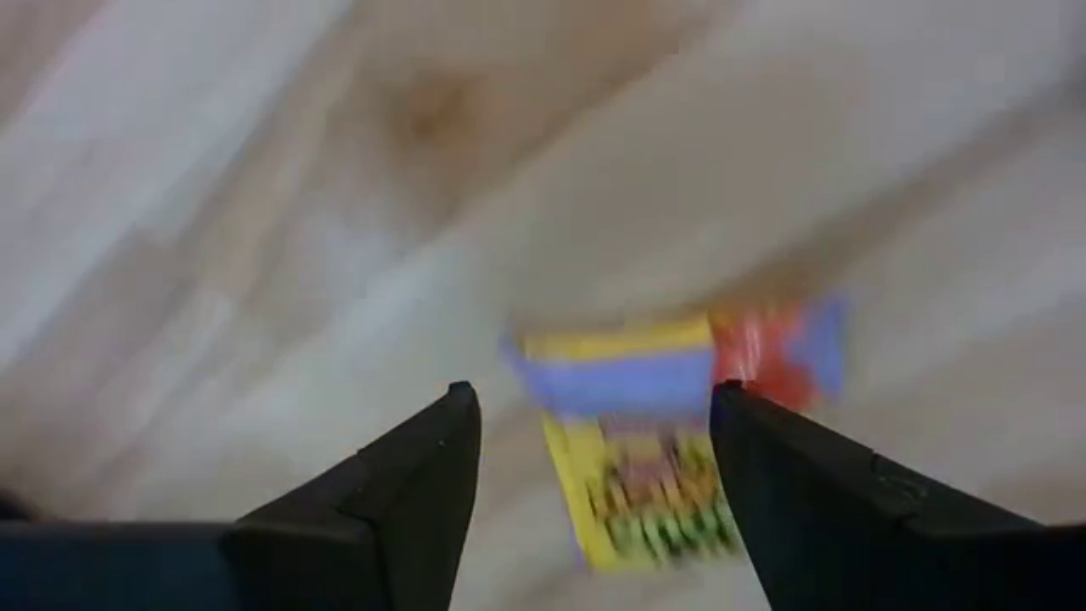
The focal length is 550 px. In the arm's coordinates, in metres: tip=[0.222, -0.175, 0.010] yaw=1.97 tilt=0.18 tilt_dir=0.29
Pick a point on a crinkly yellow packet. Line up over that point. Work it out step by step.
Crinkly yellow packet: at (637, 450)
Where the gripper would land: (594, 356)
Gap right in the picture ≈ 0.012 m
Gap up in the picture ≈ -0.027 m
Picture right, in the arm's axes = (cos(yaw), sin(yaw)) = (cos(1.97), sin(1.97)) = (-0.389, 0.921)
Picture up, in the arm's axes = (-sin(yaw), cos(yaw)) = (-0.921, -0.389)
Move = gap right × picture right + gap up × picture up = 0.012 × (-0.389, 0.921) + (-0.027) × (-0.921, -0.389) = (0.020, 0.022) m
New position = tip + move = (0.222, -0.175) + (0.020, 0.022) = (0.242, -0.153) m
Length of the move = √(0.020² + 0.022²) = 0.030 m
Already lined up (within 0.02 m)? 0.030 ≥ 0.02, so no
